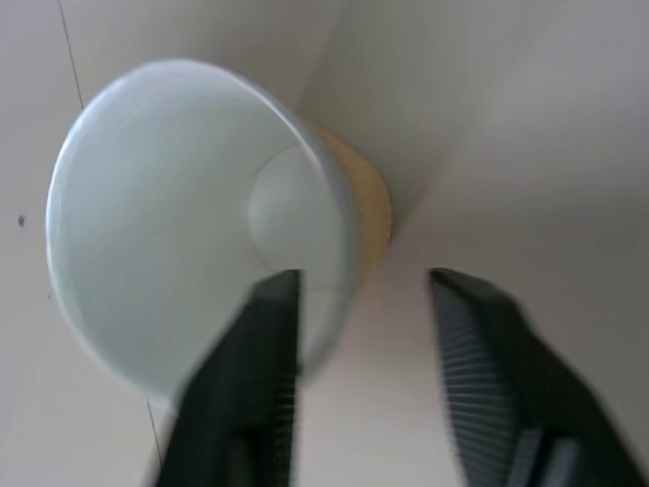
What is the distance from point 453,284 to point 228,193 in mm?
100

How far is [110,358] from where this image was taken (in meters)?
0.13

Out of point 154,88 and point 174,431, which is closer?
point 174,431

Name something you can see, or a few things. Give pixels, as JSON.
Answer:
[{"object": "cup wall", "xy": [344, 214]}]

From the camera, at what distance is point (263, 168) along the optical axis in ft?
0.60

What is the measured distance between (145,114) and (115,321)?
0.06 metres

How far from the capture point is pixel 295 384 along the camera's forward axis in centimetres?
7.8

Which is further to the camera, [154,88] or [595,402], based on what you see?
[154,88]

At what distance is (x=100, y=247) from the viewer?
0.430 ft

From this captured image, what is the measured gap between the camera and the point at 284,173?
0.18 m

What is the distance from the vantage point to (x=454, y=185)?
0.548 feet

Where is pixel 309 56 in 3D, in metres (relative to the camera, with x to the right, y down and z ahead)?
(-0.005, -0.068, 0.181)

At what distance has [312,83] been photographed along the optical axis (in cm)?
18.2

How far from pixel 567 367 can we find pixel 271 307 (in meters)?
0.04

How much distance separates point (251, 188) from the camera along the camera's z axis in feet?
0.60

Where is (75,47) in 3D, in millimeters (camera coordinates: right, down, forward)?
(-120, -94, 236)

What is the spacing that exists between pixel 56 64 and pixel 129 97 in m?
0.17

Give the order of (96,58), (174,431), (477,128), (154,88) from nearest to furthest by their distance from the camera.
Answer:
(174,431) → (154,88) → (477,128) → (96,58)
